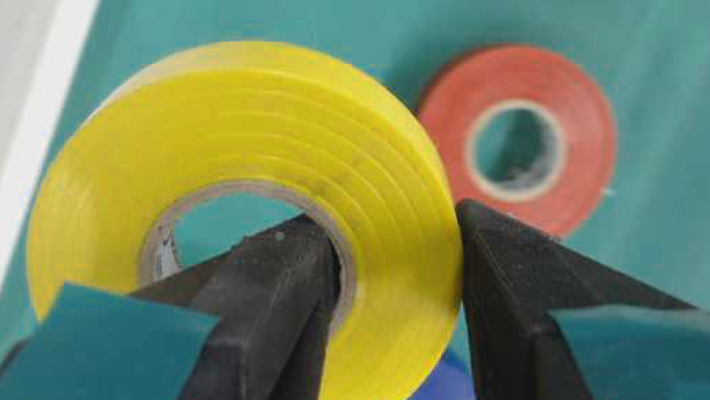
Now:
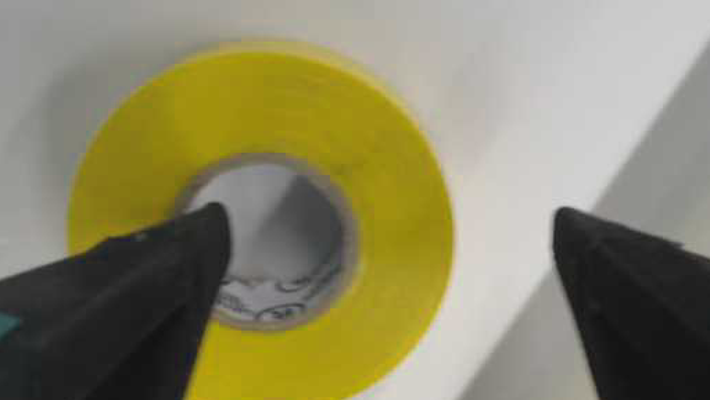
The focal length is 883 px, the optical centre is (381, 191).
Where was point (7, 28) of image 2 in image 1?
out of view
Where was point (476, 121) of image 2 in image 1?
out of view
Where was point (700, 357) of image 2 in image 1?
on the gripper
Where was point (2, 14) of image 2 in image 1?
out of view
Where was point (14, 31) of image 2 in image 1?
out of view
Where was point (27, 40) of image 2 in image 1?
out of view
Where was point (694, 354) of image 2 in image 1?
on the gripper
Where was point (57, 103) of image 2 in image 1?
out of view
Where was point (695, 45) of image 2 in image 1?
out of view
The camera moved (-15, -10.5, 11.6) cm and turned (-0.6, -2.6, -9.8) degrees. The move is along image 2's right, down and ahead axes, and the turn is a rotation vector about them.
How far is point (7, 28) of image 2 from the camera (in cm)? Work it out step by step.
Match in image 1: out of view, so can't triangulate
Depth by eye ≈ 16.8 cm
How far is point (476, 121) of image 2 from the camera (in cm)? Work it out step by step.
Match in image 1: out of view, so can't triangulate
Depth by eye ≈ 18.1 cm
